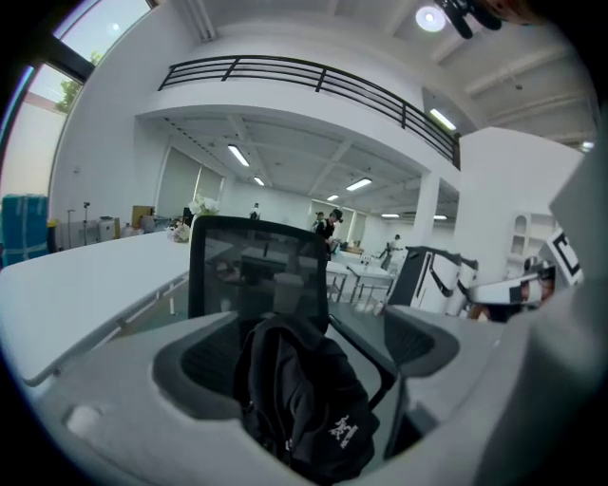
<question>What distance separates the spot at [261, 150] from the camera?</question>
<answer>3.10 m</answer>
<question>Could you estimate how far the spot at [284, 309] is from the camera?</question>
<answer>0.46 m</answer>
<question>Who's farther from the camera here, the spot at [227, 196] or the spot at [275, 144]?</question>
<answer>the spot at [227, 196]</answer>
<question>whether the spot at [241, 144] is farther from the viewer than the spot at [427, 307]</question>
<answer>yep</answer>
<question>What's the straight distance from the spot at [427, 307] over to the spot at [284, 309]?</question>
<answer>1.71 m</answer>
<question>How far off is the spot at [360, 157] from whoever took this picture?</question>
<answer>2.60 m</answer>
